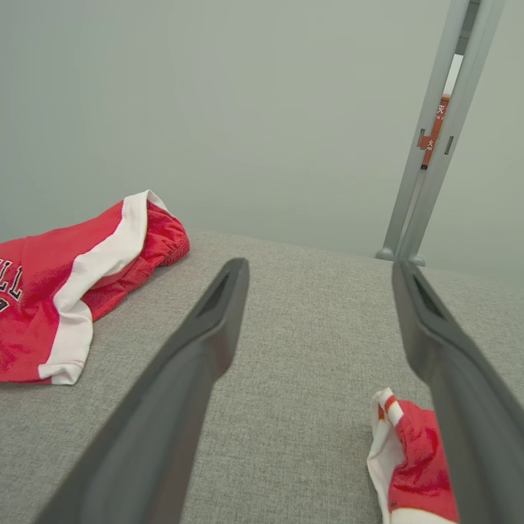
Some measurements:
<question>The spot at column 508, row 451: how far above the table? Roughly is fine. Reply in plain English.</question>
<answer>It's 17 cm up.</answer>
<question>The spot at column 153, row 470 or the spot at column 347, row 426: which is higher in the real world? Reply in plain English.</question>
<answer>It's the spot at column 153, row 470.</answer>
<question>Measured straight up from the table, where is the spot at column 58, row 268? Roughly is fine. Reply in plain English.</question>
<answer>Its height is 4 cm.</answer>
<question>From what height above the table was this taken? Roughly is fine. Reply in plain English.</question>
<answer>It's 22 cm up.</answer>
